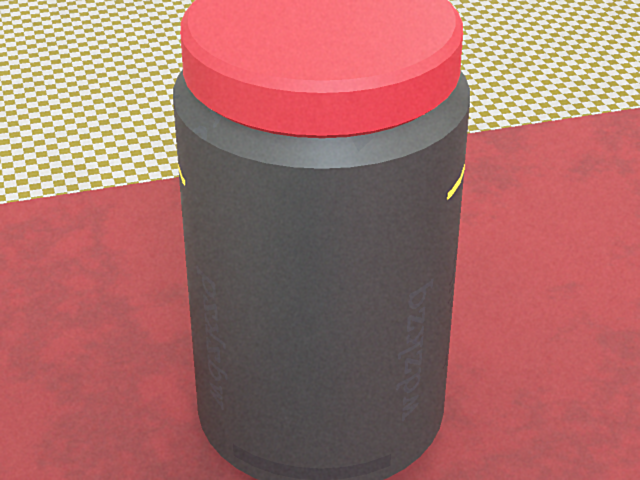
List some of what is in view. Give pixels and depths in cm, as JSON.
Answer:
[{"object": "jar", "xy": [321, 227], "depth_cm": 28.8}]

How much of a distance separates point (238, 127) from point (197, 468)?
120 mm

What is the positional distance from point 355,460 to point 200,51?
0.123m

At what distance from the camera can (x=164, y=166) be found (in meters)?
2.118

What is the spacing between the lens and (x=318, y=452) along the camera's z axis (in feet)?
1.091

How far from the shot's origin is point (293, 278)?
29.8 cm

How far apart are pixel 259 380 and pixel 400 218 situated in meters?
0.063

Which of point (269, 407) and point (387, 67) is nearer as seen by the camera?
point (387, 67)

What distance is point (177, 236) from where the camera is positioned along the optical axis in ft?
1.477

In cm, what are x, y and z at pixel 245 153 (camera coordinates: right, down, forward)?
(-1.7, -2.0, 28.2)

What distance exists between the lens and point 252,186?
285 millimetres

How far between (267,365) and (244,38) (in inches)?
3.38

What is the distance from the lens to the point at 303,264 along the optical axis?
0.295 meters

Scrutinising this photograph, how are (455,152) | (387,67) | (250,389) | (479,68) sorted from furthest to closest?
(479,68)
(250,389)
(455,152)
(387,67)

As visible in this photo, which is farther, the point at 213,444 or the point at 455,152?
the point at 213,444

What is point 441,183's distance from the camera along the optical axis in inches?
11.71

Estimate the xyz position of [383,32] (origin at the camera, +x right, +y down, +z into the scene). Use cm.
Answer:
(1.5, -4.9, 28.9)

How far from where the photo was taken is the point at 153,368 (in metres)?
0.392
